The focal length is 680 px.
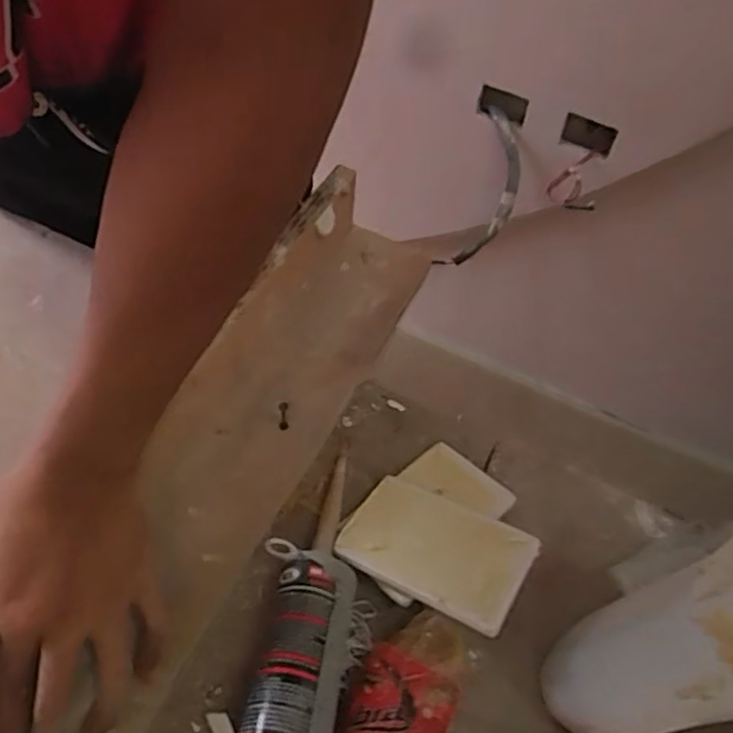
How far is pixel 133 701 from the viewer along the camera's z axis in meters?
0.406

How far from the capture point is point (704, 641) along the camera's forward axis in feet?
0.990

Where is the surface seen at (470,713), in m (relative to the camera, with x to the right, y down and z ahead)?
(0.065, 0.221, 0.444)

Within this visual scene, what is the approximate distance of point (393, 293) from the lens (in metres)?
0.615

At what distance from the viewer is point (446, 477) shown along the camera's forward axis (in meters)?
0.526

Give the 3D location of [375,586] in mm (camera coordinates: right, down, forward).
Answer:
(5, 153, 479)

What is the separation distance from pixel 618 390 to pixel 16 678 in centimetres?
132.5

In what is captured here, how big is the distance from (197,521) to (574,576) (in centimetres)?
27.8

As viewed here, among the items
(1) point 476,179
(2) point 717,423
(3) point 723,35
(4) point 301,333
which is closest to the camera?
(4) point 301,333

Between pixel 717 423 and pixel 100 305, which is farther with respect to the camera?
pixel 717 423

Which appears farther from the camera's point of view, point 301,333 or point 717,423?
point 717,423

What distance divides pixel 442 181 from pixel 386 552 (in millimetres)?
784

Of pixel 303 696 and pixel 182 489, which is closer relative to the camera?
pixel 303 696

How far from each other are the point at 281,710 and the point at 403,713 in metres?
0.072

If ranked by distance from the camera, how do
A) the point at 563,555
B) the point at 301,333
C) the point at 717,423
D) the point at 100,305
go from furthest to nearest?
the point at 717,423 → the point at 301,333 → the point at 563,555 → the point at 100,305

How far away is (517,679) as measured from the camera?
0.460 m

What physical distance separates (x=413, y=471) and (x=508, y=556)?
0.099m

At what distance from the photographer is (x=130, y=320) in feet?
1.071

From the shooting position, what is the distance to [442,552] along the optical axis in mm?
466

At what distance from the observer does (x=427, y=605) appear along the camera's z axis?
1.476 ft

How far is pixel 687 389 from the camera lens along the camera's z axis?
1314mm

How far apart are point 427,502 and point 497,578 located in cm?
7.7

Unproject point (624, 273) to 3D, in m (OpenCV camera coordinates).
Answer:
(0.501, -0.184, 1.347)
